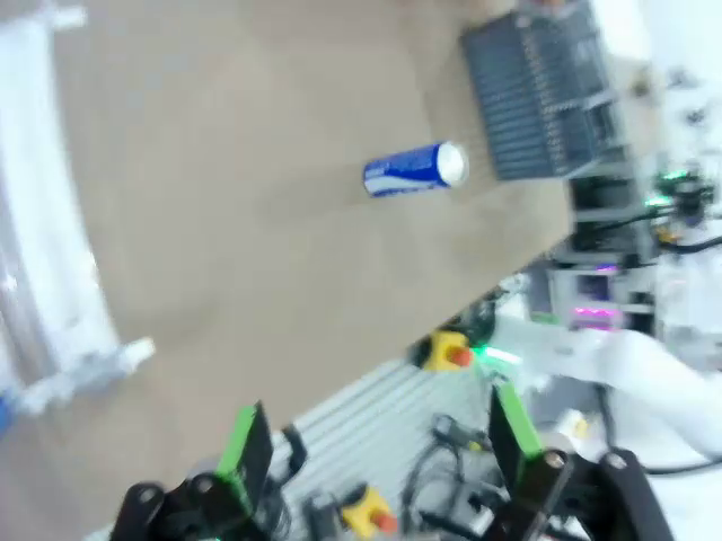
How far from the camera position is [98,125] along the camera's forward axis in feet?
1.039

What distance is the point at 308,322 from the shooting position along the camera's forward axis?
1.584 ft

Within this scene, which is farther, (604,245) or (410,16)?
(604,245)

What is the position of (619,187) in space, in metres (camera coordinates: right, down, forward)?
(1.652, -0.684, 2.270)

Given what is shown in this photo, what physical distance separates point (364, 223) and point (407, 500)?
620mm

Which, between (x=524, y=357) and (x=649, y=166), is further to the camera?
(x=649, y=166)

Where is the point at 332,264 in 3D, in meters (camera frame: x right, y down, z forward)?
(-0.044, -0.034, 0.499)

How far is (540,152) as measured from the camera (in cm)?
60.3

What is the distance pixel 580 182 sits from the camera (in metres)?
2.571

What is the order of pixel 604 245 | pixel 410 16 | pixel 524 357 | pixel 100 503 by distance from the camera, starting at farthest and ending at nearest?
pixel 604 245 > pixel 524 357 > pixel 410 16 > pixel 100 503

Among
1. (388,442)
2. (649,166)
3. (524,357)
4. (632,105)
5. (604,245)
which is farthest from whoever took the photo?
(604,245)

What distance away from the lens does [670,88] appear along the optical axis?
2958 millimetres

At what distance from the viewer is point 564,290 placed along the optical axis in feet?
9.145

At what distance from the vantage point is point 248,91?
0.412 m

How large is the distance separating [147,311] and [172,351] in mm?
48

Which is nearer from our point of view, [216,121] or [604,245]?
[216,121]

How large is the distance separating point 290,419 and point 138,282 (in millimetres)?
240

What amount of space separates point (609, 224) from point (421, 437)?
2.292 m

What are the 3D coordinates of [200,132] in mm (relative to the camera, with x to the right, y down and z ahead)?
(-178, -168, 384)

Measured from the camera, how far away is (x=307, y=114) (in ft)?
1.510

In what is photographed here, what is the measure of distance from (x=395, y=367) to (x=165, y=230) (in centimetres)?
51.1

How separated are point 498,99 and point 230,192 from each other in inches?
18.61

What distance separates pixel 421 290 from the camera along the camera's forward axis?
1.954ft
